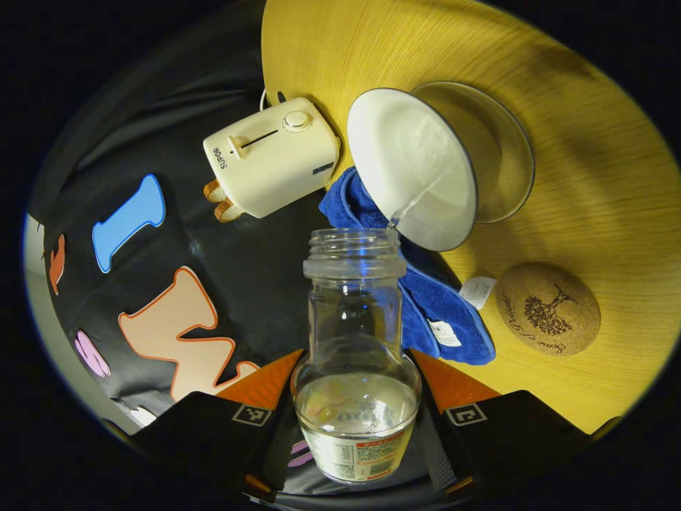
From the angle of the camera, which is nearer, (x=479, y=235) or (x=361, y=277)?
(x=361, y=277)

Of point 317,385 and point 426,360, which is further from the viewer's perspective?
point 426,360

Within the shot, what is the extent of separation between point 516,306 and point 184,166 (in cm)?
64.8

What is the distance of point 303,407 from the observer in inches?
3.01

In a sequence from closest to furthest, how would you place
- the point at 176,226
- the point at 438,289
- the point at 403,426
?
the point at 403,426 < the point at 438,289 < the point at 176,226

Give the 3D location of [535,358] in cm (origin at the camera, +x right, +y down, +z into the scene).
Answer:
(20.8, 12.5, 15.0)

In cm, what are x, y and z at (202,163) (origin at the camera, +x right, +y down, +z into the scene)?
(-32.7, -24.4, 41.9)

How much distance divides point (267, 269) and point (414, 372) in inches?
14.61

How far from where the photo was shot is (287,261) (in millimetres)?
425

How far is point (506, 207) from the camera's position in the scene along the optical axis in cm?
9.3

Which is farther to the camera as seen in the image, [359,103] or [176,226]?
[176,226]

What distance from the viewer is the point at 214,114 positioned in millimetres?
382

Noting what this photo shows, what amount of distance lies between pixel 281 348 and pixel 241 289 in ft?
0.511

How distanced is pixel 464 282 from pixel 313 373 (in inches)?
7.33

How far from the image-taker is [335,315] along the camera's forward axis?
0.086 meters

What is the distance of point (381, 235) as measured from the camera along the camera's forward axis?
0.085 metres

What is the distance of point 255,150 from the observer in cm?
23.4

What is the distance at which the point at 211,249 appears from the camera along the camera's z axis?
0.401 metres

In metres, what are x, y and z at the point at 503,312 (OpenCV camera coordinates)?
(0.150, 0.060, 0.164)

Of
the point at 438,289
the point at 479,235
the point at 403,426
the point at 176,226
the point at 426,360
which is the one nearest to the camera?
the point at 403,426

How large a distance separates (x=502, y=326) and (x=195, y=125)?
2.342 ft

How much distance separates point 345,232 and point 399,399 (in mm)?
81

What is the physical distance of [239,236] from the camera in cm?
41.1
